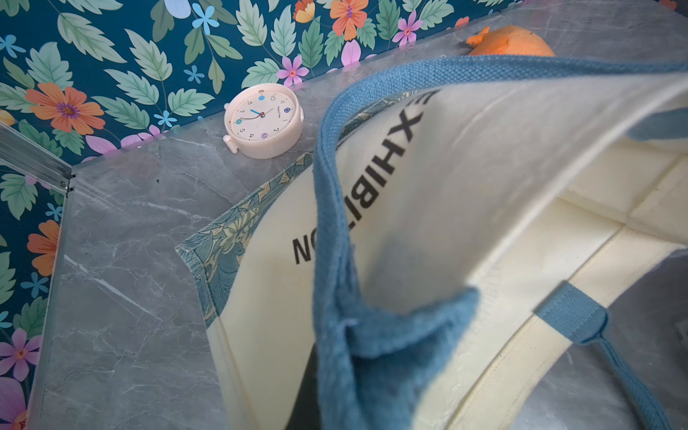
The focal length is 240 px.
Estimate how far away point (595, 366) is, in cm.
24.3
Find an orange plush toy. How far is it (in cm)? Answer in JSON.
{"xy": [510, 41], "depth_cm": 31.5}
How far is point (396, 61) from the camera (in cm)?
47.5
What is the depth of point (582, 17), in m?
0.467
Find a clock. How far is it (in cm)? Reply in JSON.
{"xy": [263, 114], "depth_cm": 40.1}
